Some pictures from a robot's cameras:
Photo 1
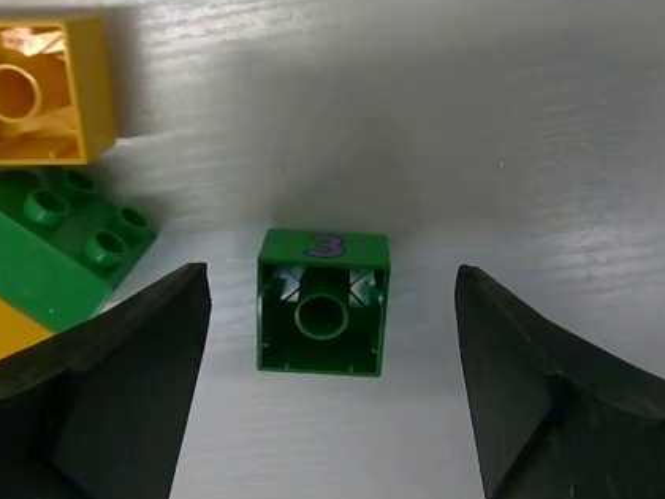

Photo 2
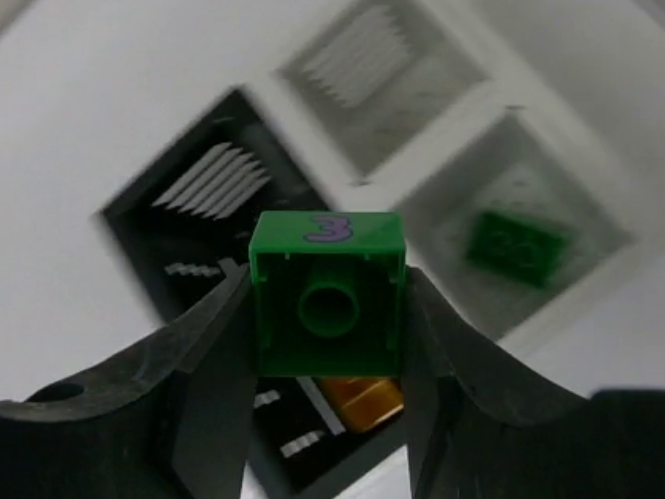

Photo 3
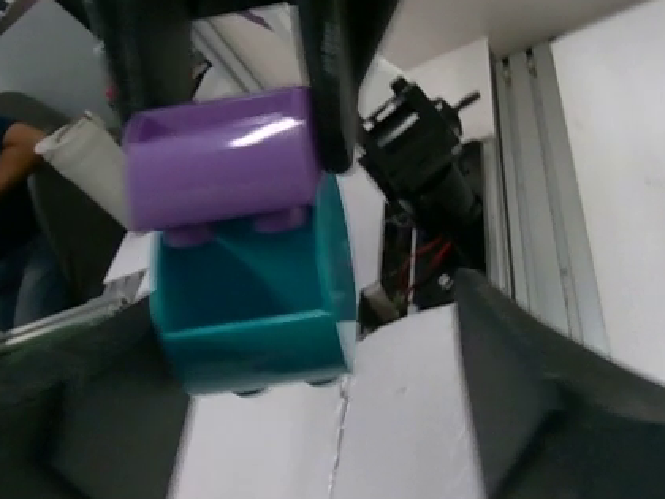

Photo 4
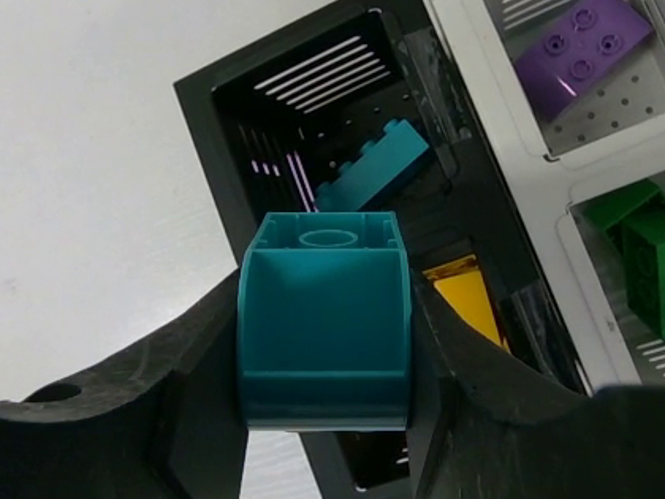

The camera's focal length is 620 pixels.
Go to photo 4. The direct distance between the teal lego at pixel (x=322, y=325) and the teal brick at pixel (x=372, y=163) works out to 20 cm.
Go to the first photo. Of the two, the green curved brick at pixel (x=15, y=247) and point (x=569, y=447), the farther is the green curved brick at pixel (x=15, y=247).
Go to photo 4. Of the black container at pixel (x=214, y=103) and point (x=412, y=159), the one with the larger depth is point (x=412, y=159).
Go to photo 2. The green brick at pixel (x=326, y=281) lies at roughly 13 cm from the camera.
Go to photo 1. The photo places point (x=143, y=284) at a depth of 18 cm.
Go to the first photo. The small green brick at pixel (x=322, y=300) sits 16 cm from the camera.
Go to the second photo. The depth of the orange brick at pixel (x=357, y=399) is 34 cm.
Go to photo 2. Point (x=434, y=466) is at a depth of 9 cm.
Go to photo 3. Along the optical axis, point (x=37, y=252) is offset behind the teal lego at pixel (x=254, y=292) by 166 cm.
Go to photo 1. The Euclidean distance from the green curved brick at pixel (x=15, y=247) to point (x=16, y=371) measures 6 cm.
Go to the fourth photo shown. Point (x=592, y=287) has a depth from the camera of 21 cm.
